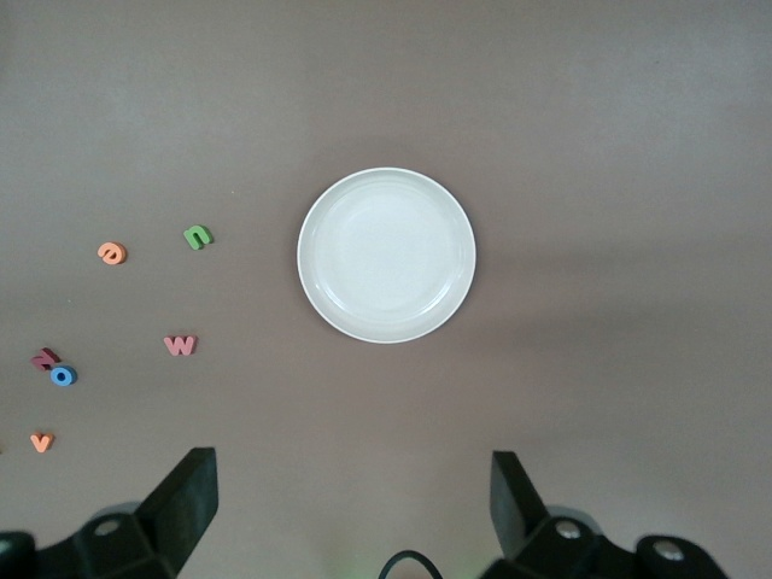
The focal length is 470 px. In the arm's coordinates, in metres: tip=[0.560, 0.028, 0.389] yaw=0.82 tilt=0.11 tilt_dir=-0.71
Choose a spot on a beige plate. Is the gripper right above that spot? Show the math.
Beige plate: at (386, 256)
Where the gripper would land: (374, 266)
Offset right in the picture ≈ 0.015 m
Offset up in the picture ≈ 0.012 m
Picture right, in the arm's axes = (cos(yaw), sin(yaw)) = (cos(0.82), sin(0.82)) = (0.682, 0.731)
Picture up, in the arm's axes = (-sin(yaw), cos(yaw)) = (-0.731, 0.682)
Move = offset right · picture right + offset up · picture up = 0.015 · (0.682, 0.731) + 0.012 · (-0.731, 0.682) = (0.001, 0.019) m
Goal = tip + move = (0.560, 0.028) + (0.001, 0.019) = (0.561, 0.047) m
Distance to move = √(0.001² + 0.019²) = 0.019 m
Lined up (within 0.02 m)? 0.019 < 0.02, so yes
